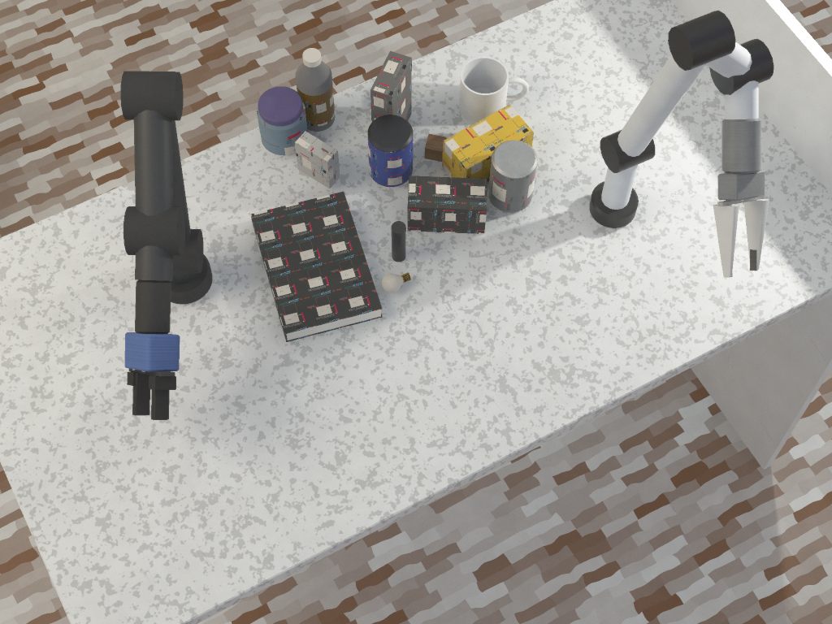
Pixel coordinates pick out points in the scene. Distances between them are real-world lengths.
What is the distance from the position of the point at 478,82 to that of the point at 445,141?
18.8cm

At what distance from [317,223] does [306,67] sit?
25.4cm

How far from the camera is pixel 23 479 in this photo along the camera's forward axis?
2034 millimetres

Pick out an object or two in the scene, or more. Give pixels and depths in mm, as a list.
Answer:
- bulb (394, 281): 2168 mm
- block (434, 147): 2291 mm

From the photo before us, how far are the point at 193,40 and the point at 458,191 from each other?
1.605 metres

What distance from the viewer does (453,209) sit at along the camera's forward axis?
2.183m

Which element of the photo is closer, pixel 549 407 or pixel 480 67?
pixel 549 407

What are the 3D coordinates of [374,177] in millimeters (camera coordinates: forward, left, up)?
(2278, 69, 225)

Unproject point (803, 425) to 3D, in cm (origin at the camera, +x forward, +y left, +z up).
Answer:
(305.7, -86.9, -25.4)

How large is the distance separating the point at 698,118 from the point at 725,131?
497 mm

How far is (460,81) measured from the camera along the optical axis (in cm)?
230.8

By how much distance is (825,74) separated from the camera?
7.073 ft

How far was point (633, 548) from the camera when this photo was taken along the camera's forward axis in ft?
9.570

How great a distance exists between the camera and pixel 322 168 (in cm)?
224.5

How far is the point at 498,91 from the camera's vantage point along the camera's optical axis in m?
2.282

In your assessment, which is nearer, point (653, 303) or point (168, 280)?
point (168, 280)

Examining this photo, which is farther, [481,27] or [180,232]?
[481,27]

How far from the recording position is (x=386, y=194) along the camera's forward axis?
2281 mm
